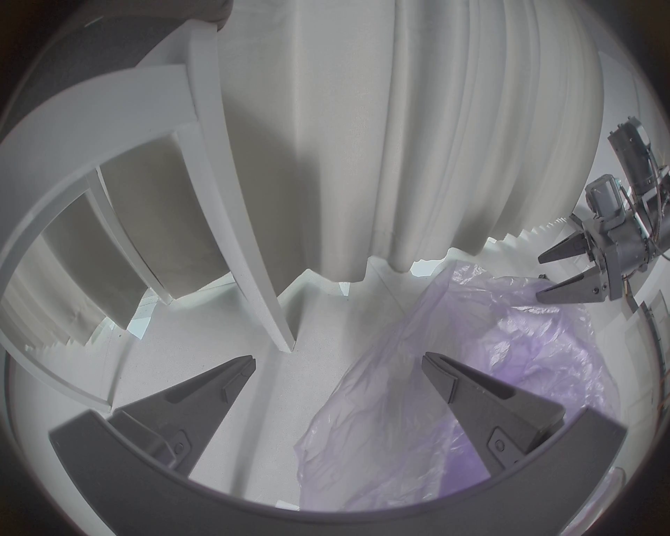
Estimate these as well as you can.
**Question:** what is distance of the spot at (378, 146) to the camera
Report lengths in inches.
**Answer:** About 8.7 in.

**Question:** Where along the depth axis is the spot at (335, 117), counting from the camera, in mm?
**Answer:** About 207 mm.

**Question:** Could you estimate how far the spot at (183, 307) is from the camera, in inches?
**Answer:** About 14.7 in.

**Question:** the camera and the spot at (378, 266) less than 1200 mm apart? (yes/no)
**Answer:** Yes.

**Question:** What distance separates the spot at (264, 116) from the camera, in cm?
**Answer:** About 18.7 cm.

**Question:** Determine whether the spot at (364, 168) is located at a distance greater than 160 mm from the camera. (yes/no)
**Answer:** Yes.

